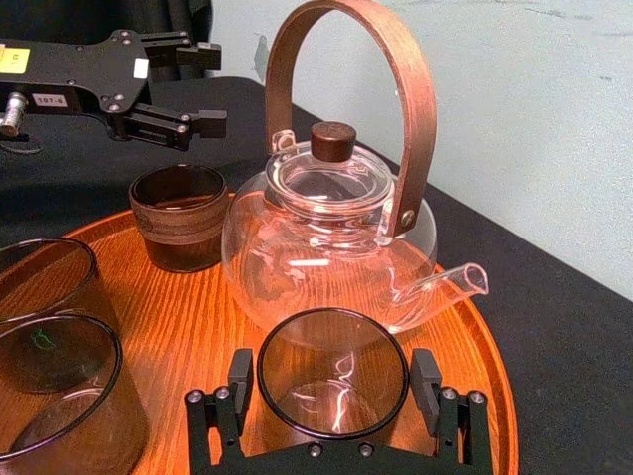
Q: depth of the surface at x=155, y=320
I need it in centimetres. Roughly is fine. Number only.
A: 26
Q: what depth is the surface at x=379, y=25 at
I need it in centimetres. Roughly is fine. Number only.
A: 17
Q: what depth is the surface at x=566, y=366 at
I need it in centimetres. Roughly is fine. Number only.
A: 25
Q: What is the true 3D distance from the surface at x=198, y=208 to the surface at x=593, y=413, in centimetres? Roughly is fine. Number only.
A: 28
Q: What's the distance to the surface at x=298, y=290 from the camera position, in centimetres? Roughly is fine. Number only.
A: 23
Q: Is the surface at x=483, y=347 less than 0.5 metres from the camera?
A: yes
